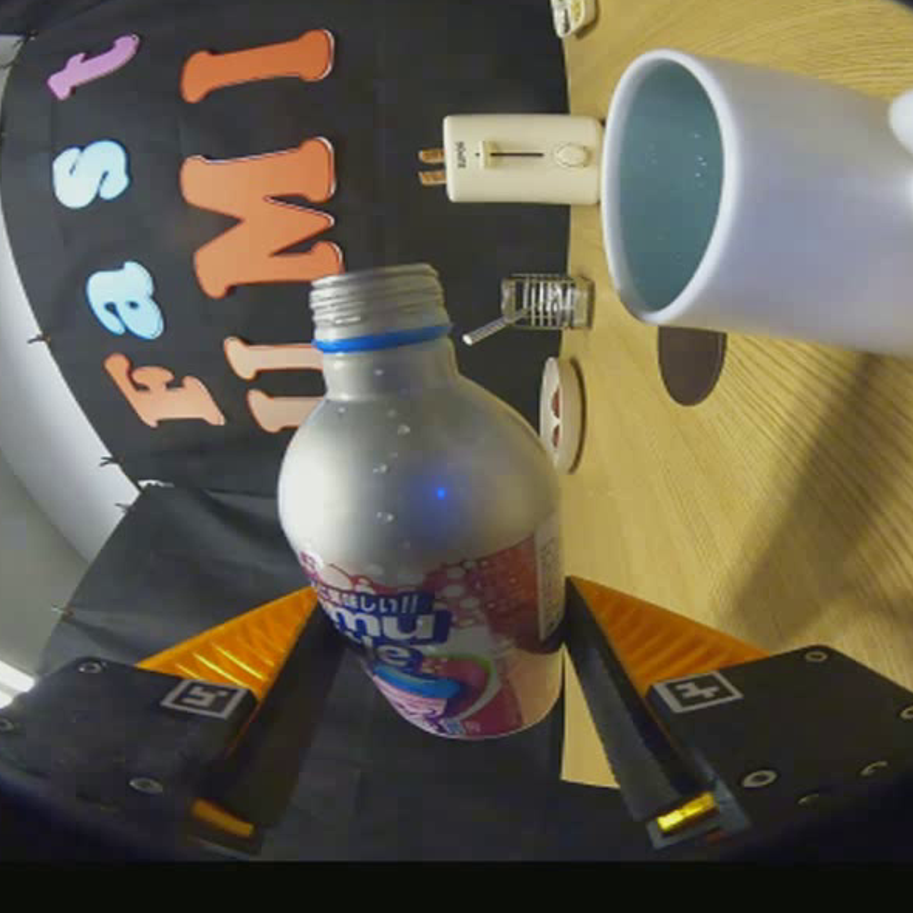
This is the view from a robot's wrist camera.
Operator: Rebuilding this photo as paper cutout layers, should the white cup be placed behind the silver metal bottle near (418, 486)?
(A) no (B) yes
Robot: (A)
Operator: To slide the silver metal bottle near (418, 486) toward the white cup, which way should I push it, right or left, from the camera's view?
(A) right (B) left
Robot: (A)
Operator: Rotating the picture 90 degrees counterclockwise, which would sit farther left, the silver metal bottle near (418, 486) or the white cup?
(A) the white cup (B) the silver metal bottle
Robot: (A)
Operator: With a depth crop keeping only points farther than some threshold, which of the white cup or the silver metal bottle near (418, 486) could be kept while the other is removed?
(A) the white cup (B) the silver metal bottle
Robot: (B)
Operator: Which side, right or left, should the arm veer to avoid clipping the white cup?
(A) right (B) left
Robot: (B)
